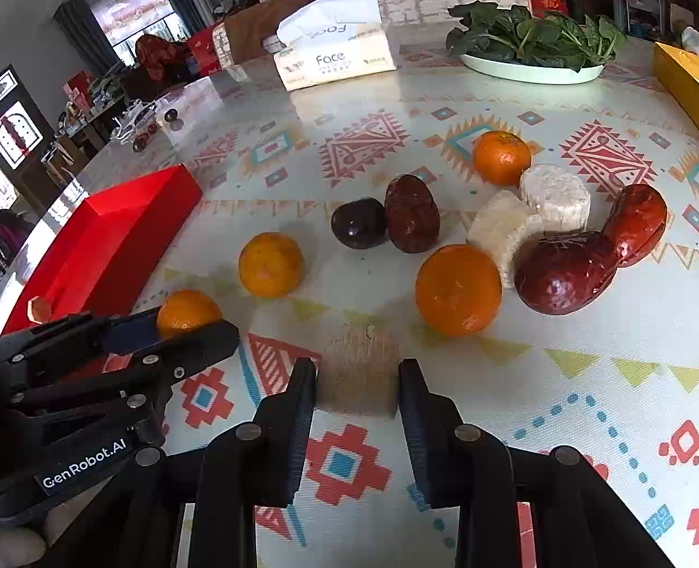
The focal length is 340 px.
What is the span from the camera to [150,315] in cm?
15.4

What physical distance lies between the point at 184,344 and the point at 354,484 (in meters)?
0.088

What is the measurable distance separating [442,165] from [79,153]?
4.578 metres

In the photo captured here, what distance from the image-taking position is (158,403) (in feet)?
0.325

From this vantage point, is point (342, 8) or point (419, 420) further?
point (342, 8)

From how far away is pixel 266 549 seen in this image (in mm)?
100

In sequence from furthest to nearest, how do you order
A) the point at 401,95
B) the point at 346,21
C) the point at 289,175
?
the point at 346,21 → the point at 401,95 → the point at 289,175

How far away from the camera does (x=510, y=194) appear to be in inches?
5.02

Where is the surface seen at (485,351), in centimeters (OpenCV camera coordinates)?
(5.4, 2.7, 12.5)

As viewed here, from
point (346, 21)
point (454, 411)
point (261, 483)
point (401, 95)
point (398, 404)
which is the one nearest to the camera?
point (261, 483)

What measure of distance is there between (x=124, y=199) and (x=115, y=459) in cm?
33.1

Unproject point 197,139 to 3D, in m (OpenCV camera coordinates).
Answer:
(-0.198, -0.186, 0.377)

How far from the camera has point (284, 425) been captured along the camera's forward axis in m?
0.080

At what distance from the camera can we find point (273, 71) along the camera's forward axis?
479mm

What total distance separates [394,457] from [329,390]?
3.7cm

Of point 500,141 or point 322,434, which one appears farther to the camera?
point 500,141

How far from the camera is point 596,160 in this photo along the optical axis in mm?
164

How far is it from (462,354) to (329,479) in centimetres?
7.1

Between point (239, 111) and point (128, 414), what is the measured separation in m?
0.417

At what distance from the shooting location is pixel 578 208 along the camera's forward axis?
0.379 feet

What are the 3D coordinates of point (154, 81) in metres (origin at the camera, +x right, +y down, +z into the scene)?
(-2.026, -2.088, 2.594)

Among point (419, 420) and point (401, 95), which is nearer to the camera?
point (419, 420)

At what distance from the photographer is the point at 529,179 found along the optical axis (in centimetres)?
13.0
